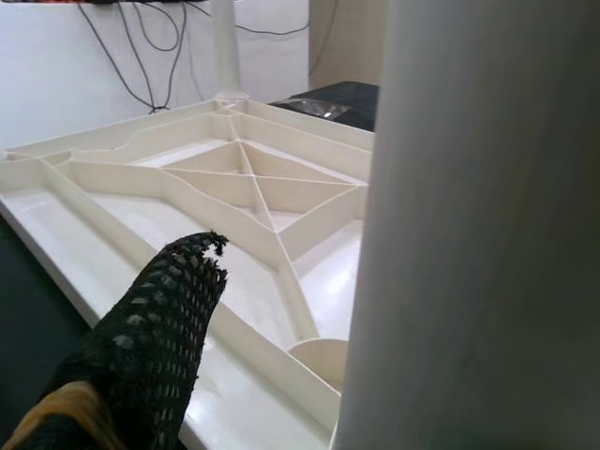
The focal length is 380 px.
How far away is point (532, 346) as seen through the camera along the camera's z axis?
45mm

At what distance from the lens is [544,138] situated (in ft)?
0.15

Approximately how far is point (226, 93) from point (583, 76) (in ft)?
1.51

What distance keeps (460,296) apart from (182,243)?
0.224 ft

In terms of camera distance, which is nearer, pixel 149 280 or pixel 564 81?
pixel 564 81

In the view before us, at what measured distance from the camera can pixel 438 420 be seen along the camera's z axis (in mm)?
54

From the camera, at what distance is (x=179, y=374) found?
0.228ft

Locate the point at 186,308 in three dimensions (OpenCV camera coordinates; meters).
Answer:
(-0.022, 0.017, 0.075)

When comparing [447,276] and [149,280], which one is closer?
[447,276]

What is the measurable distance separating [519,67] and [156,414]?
74 millimetres

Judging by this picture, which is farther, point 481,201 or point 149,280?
point 149,280

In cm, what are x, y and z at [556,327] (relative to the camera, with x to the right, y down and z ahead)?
(2.9, 1.2, 4.3)

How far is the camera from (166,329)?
0.221ft

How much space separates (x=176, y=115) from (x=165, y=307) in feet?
1.28

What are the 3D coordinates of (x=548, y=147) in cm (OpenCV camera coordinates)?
(2.6, -0.8, 3.9)

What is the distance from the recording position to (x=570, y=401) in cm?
4.7

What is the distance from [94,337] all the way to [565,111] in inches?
2.99

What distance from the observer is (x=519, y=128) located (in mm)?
49

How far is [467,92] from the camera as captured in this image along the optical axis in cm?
5.1

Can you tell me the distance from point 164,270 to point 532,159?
6.6 cm

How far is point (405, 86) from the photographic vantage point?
0.188 ft
